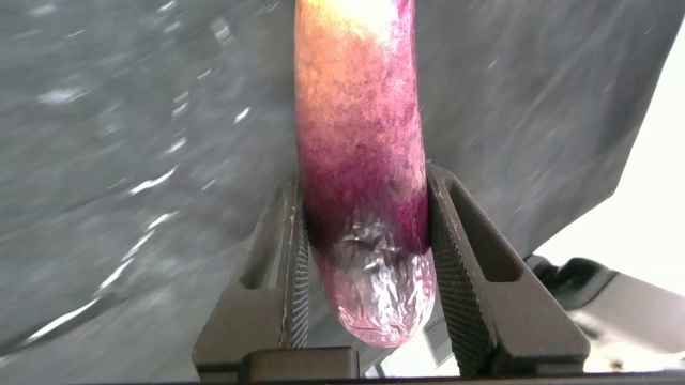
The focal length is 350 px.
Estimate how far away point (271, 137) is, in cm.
19.4
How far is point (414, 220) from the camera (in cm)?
9.8
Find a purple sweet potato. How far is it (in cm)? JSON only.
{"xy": [362, 160], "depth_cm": 8.6}
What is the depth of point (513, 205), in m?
0.38
